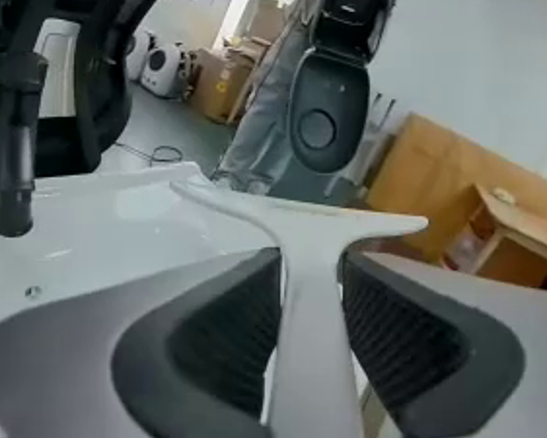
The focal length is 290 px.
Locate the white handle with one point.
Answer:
(310, 396)

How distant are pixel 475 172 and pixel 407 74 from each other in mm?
930

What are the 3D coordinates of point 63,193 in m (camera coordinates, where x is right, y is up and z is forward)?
(-0.248, 0.014, 0.323)

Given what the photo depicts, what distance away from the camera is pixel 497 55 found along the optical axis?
5.148 ft

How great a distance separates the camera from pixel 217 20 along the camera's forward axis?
2679mm

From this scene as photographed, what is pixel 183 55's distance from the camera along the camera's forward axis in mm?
2088

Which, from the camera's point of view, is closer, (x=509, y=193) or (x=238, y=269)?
(x=238, y=269)

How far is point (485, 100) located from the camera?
1.733m

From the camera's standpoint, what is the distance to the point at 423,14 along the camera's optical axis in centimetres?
173.0

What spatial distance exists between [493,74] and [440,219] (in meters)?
1.184

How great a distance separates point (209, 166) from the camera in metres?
1.626

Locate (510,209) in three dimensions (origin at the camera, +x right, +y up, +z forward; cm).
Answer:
(148.2, -4.2, 157.5)

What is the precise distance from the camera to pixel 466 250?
173.5 cm

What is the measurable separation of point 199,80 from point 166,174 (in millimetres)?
2057

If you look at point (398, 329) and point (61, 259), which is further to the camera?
point (61, 259)

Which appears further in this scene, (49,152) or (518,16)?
(518,16)

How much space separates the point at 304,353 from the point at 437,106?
7.785ft

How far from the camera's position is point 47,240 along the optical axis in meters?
0.283
